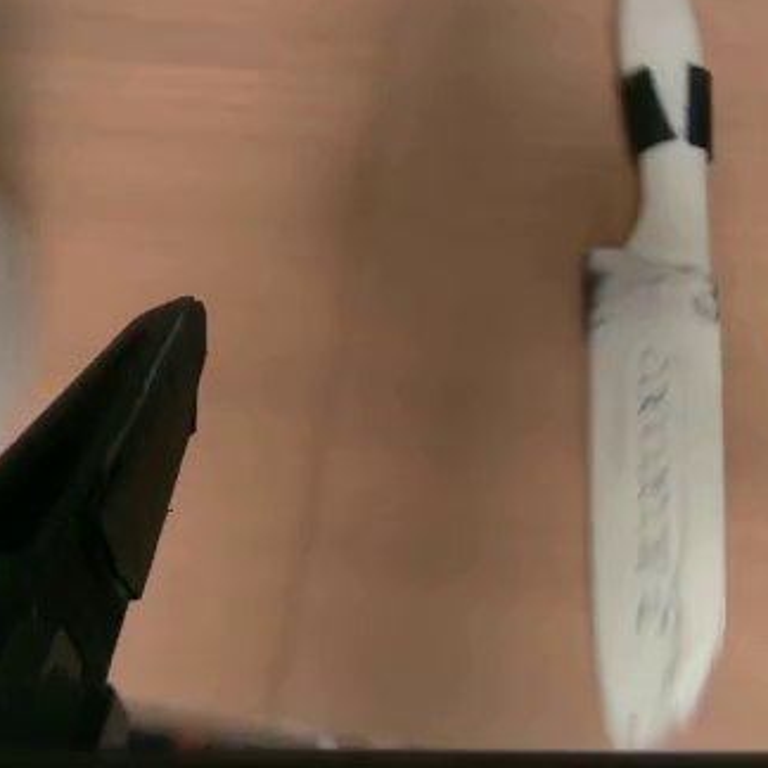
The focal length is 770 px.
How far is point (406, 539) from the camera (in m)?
0.249
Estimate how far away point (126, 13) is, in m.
0.324
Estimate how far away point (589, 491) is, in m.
0.249
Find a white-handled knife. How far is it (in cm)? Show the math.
Position in the image: (655, 318)
Edges: (594, 352), (720, 351)
Apparent span = √((720 − 594)² + (352 − 351)²) = 126 px
Real span ≈ 4.3 cm
Distance from the camera = focal length × real span / apparent span = 770 × 4.3 / 126 = 26.3 cm
